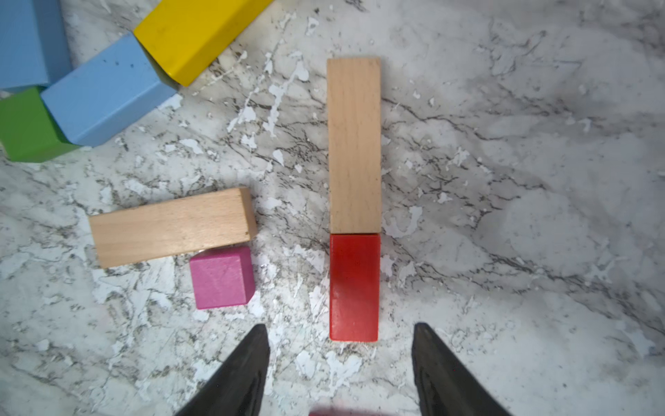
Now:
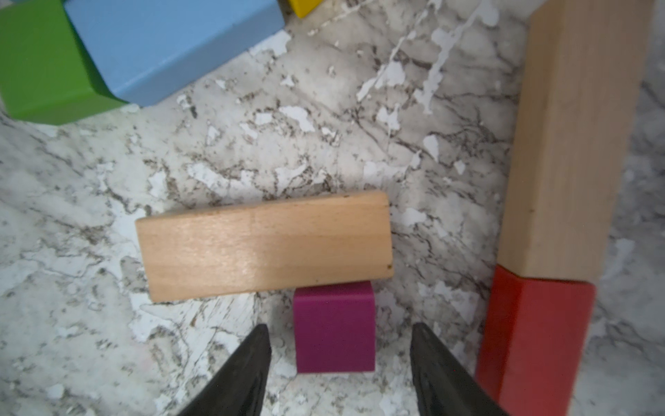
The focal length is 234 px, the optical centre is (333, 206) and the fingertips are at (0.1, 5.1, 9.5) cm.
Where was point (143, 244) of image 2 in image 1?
[93, 231]
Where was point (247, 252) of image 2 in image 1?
[157, 231]
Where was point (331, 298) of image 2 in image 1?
[214, 257]
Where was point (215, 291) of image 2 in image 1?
[140, 257]
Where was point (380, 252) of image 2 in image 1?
[238, 224]
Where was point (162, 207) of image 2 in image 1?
[109, 210]
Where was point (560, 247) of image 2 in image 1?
[352, 212]
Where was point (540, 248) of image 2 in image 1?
[339, 214]
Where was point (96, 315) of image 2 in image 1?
[69, 287]
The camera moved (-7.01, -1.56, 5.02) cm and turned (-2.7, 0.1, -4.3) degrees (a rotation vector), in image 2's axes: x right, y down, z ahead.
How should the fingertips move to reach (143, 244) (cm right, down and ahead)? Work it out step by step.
Same point in image 1: (93, 231)
Lens distortion: small
Without the rotation = (93, 231) rotated by (2.7, -0.1, 4.3) degrees = (92, 202)
Shift in x = 92 - 143 = -51 px
Pixels from centre = 92 - 333 = -241 px
Depth = (focal length * move right - pixels from centre * move ahead) / shift = (234 * (-7.01) - (-241) * 5.02) / (-51) = (-1640.34 - (-1209.82)) / (-51) = -430.52 / (-51) = 8.4 cm
Right of the camera = (x - centre x) * depth / focal length = (143 - 333) * 8.4 / 234 = -6.8 cm
Down from the camera = (y - centre y) * depth / focal length = (244 - 206) * 8.4 / 234 = 1.4 cm
From the fingertips = (right, down, depth) - fingertips = (-6.8, 1.4, 8.4) - (0.1, 5.1, 9.5) = (-6.9, -3.7, -1.1) cm
Between the fingers? no
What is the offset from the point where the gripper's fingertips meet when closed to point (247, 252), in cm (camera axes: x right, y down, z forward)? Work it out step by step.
Same point in image 1: (157, 231)
Lens distortion: small
Without the rotation = (157, 231) rotated by (2.7, -0.1, 4.3) degrees = (156, 207)
Shift in x = 156 - 247 = -91 px
Pixels from centre = 156 - 333 = -177 px
Depth = (focal length * move right - pixels from centre * move ahead) / shift = (234 * (-7.01) - (-177) * 5.02) / (-91) = (-1640.34 - (-888.54)) / (-91) = -751.8 / (-91) = 8.3 cm
Right of the camera = (x - centre x) * depth / focal length = (247 - 333) * 8.3 / 234 = -3.1 cm
Down from the camera = (y - centre y) * depth / focal length = (252 - 206) * 8.3 / 234 = 1.6 cm
From the fingertips = (right, down, depth) - fingertips = (-3.1, 1.6, 8.3) - (0.1, 5.1, 9.5) = (-3.2, -3.5, -1.2) cm
Between the fingers? no
